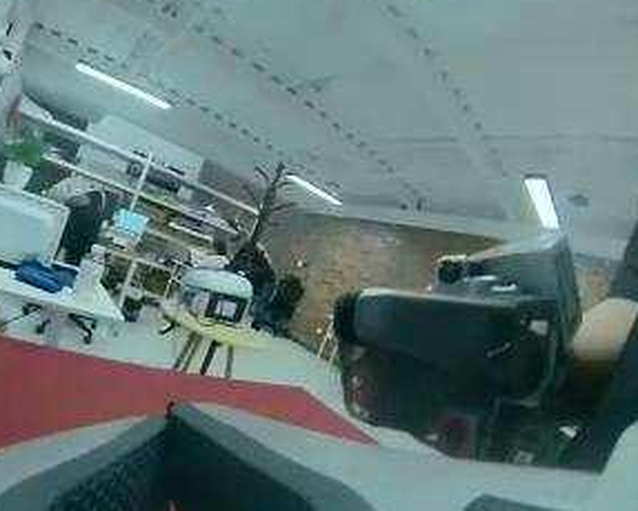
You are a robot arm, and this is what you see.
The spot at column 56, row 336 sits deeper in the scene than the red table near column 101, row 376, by 37 cm.
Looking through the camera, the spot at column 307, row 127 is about 416 cm away.
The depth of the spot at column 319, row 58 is 279 cm.
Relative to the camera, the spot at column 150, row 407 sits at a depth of 56 cm.
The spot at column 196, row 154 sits 458 cm from the camera.
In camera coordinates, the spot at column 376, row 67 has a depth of 275 cm.
